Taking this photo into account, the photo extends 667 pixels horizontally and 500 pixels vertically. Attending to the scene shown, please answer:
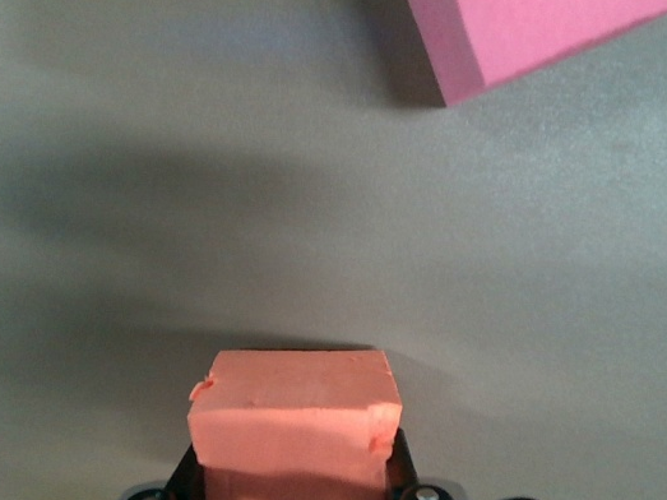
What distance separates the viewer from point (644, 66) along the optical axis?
0.171 meters

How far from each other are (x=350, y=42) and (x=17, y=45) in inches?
4.88

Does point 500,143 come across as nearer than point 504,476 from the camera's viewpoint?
Yes

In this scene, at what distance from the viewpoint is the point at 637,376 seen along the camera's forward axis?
0.624 feet

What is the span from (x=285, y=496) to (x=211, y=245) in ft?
0.322

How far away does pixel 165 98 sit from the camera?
18.5 cm

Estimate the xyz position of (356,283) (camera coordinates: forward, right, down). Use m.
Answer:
(0.192, 0.009, 0.013)

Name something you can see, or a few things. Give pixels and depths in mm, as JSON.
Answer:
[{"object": "pink block", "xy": [560, 13], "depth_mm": 115}, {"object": "orange-red block", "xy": [295, 427], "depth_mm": 131}]

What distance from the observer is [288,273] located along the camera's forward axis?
0.193 meters

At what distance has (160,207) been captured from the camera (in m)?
0.192

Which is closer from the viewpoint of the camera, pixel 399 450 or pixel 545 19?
pixel 545 19

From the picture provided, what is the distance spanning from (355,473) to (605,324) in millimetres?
117

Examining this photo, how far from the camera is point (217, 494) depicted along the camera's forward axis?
5.26 inches

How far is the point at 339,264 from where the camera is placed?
0.625 feet

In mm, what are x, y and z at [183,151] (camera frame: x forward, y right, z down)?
(187, -57, -37)

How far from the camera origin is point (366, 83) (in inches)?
7.01

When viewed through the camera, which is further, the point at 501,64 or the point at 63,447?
the point at 63,447

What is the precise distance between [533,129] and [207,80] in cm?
11.9
